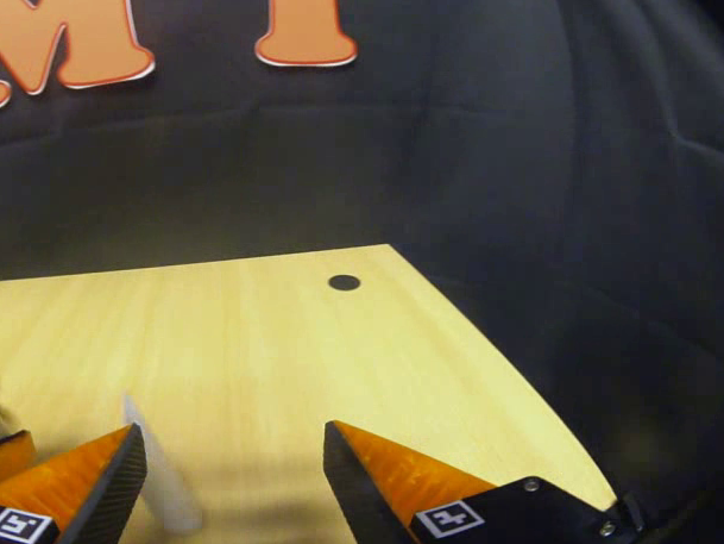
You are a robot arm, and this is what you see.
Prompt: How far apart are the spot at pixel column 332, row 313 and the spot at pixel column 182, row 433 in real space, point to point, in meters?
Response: about 0.281 m

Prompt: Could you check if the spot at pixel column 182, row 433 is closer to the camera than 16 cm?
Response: no

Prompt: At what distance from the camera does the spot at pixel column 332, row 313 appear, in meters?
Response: about 0.535 m

